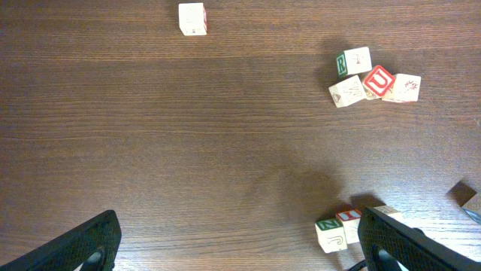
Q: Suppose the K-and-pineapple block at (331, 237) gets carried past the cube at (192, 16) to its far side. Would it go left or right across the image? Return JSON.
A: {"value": "left"}
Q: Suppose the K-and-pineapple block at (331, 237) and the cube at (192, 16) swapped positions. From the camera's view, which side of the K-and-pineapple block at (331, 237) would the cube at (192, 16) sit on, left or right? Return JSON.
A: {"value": "right"}
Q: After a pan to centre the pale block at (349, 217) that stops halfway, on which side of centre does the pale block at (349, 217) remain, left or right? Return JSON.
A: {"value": "right"}
